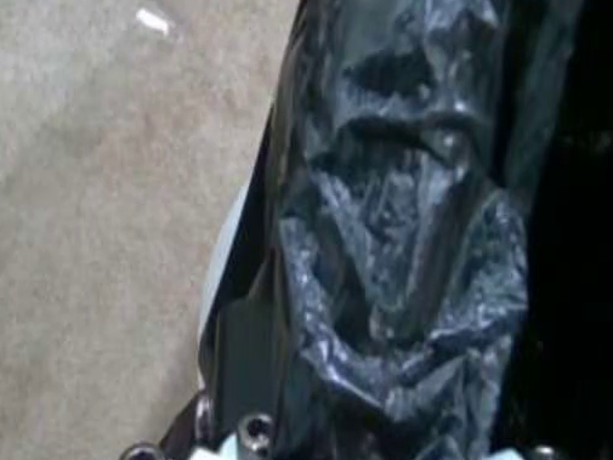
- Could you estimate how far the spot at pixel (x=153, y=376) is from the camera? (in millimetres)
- 468 mm
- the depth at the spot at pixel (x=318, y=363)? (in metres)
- 0.082 m
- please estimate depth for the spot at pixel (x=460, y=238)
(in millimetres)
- 88 mm
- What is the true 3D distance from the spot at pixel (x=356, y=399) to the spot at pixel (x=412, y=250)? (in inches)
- 0.7 in
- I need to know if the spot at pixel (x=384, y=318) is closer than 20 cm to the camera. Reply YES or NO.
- YES
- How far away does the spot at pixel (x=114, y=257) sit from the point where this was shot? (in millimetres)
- 496 mm
